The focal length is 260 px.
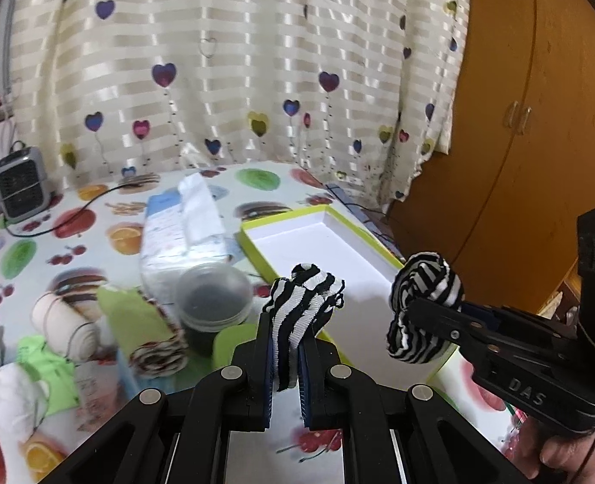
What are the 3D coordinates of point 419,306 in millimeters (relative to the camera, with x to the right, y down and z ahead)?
(76, 39, 148)

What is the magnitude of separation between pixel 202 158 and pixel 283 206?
1.108 ft

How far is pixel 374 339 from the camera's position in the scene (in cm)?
26.7

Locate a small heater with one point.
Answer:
(21, 183)

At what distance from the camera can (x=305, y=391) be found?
7.3 cm

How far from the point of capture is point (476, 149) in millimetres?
747

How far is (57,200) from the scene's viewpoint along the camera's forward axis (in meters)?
0.369

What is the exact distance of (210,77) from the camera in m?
0.516

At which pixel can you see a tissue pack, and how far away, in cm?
[183, 234], 24.0 cm

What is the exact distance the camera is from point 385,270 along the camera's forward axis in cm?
34.6

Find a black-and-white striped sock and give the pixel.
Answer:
(304, 303)

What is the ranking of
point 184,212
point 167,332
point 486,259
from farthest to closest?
point 486,259 → point 184,212 → point 167,332

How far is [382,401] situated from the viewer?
0.207ft

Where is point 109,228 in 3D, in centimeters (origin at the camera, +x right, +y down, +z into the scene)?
(-28.7, -2.3, 33.3)

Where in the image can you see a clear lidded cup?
(214, 298)

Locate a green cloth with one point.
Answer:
(140,316)

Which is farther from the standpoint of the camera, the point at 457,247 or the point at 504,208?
the point at 457,247

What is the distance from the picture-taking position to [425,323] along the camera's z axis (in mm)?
142

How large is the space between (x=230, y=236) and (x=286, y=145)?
0.439m

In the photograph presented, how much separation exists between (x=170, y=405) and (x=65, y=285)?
0.304 meters

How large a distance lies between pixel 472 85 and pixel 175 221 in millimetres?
1022
